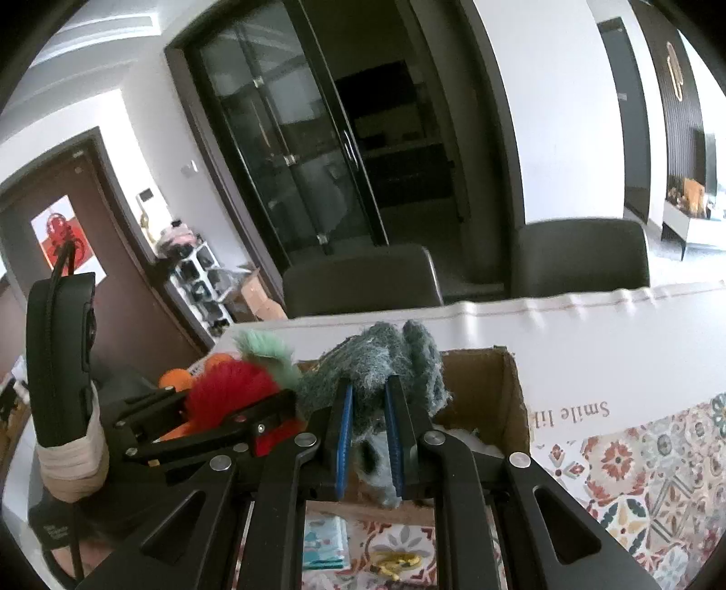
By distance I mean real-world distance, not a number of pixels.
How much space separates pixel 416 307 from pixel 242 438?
0.492 metres

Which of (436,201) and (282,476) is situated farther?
(436,201)

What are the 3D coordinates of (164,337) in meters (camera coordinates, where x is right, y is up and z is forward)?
(-1.497, -0.183, 1.673)

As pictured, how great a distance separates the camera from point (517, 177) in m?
1.000

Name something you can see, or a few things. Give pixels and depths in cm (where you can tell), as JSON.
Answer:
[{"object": "red toy", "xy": [232, 390], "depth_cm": 14.3}, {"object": "patterned tablecloth", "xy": [635, 472]}]

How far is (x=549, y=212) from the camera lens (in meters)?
1.054

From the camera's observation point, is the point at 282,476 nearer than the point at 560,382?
Yes

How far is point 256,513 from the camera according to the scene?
0.159ft

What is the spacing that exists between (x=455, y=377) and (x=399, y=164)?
302.3 centimetres

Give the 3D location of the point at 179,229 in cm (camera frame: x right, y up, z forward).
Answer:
(-128.6, 56.6, 153.8)

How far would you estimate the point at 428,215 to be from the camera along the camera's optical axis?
9.180ft

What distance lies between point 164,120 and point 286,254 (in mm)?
1303

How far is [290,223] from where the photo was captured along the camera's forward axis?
1.578 m

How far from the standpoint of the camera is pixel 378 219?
4.690 feet

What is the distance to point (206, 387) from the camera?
14.1 cm

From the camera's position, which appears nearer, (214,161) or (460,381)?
(460,381)

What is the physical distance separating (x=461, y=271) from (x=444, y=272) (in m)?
0.130

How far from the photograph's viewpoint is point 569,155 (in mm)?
850
